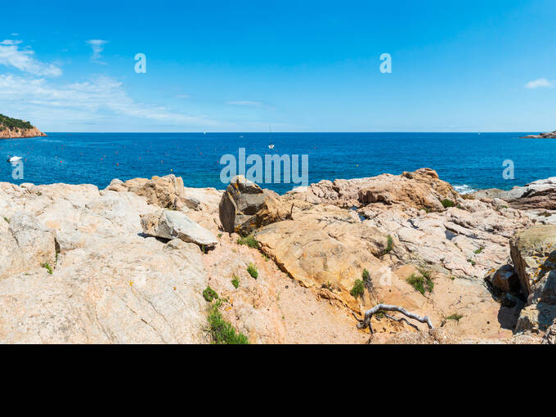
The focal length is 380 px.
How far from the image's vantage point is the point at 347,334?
1388 centimetres

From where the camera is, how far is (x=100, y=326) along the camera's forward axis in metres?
10.7

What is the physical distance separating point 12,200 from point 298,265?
15.5 metres

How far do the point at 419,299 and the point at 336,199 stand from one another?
24.1m

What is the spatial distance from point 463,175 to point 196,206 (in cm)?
6440

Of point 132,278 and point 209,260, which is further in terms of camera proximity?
point 209,260

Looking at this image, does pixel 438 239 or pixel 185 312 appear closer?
pixel 185 312

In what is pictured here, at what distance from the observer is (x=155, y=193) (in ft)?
88.3

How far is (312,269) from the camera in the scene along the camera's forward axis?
16678 mm

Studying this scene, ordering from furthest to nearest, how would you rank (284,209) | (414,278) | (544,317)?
(284,209) → (414,278) → (544,317)

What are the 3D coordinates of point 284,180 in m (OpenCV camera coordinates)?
(1.14, -4.95, 66.90)

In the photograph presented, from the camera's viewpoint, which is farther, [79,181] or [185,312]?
[79,181]

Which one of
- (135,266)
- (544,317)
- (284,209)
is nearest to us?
(544,317)

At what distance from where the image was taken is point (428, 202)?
34743mm

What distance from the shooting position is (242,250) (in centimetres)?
1781

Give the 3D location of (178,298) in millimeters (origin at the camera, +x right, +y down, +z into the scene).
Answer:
(-3339, 3021, 12698)

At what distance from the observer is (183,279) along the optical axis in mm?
13757

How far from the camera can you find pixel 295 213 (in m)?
22.9

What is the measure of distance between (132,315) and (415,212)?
2588 cm

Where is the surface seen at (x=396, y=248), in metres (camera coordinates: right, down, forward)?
(5.90, 2.02, 19.42)

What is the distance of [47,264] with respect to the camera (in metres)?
13.4

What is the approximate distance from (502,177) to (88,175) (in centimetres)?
7927

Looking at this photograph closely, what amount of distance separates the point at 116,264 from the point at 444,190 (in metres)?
35.6
